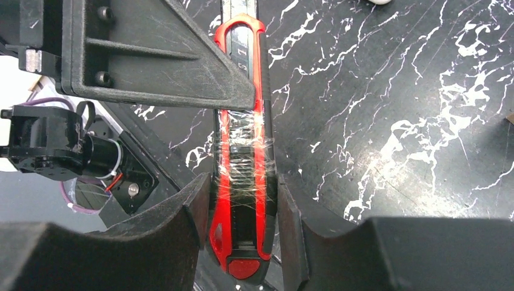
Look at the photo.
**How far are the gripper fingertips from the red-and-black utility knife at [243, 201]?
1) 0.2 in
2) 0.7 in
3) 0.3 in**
2

